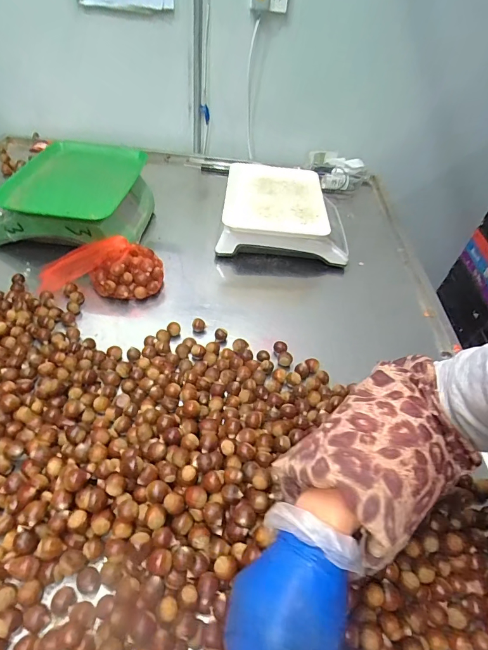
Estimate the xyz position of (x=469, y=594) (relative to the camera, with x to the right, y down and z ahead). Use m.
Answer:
(0.233, 0.279, 0.392)

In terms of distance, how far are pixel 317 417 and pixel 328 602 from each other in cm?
28.4

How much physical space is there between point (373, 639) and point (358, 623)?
0.81 inches

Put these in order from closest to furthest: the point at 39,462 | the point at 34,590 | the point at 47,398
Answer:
the point at 34,590, the point at 39,462, the point at 47,398

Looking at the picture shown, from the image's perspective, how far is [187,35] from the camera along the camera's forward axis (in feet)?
2.864

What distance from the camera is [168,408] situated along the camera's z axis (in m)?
0.521

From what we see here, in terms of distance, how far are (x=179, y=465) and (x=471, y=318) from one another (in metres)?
1.090

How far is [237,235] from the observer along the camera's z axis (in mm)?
740

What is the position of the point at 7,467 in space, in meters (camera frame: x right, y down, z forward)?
(-0.281, 0.170, 0.449)

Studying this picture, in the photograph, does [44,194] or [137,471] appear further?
[44,194]

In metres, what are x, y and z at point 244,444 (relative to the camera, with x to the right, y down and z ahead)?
(0.000, 0.150, 0.474)

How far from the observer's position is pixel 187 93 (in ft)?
3.339

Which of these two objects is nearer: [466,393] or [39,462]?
[466,393]

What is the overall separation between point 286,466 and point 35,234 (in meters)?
0.640

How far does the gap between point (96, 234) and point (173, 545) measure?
545 mm

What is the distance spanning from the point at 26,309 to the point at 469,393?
626 mm

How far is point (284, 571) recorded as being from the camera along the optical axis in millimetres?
259

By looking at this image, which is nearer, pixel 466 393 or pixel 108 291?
pixel 466 393

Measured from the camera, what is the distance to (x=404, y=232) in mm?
1113

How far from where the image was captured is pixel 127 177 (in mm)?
775

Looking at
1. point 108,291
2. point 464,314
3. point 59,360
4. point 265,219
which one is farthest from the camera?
point 464,314

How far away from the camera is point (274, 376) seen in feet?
1.857

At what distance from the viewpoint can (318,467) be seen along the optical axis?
30.2cm
